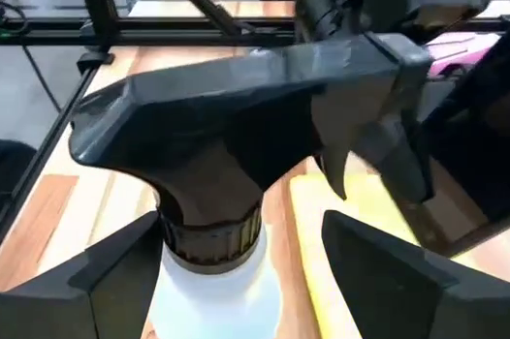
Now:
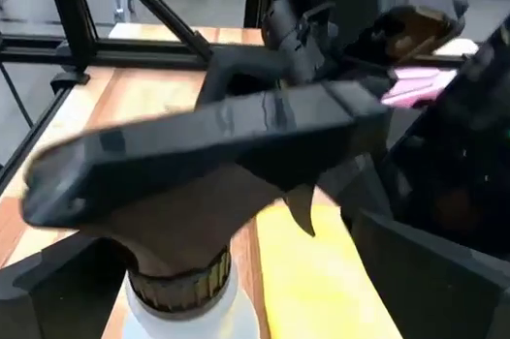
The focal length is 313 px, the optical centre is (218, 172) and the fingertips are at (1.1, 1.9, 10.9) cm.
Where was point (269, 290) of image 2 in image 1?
[306, 253]
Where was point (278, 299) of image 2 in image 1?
[316, 264]
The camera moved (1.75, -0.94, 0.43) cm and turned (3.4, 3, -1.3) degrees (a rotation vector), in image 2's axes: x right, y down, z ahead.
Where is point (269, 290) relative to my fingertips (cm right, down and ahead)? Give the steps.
Match in image 1: (306, 253)
Lens distortion: small
Without the rotation = (306, 253) rotated by (-3.4, -3, 1.3) degrees = (288, 274)
Shift in x = 288 − 269 = 19 px
Pixels from centre = 288 − 218 = 70 px
Depth = (focal length × move right − pixels from centre × move ahead) / shift = (313 × 1.75 − 70 × 0.43) / 19 = (547.75 − 30.1) / 19 = 517.65 / 19 = 27.2 cm
Right of the camera = (x − centre x) × depth / focal length = (269 − 218) × 27.2 / 313 = 4.4 cm
Down from the camera = (y − centre y) × depth / focal length = (290 − 172) × 27.2 / 313 = 10.3 cm
Offset = (right, down, depth) − fingertips = (4.4, 10.3, 27.2) − (1.1, 1.9, 10.9) = (3.3, 8.4, 16.3) cm
If I closed now, would that point be between the fingertips? no
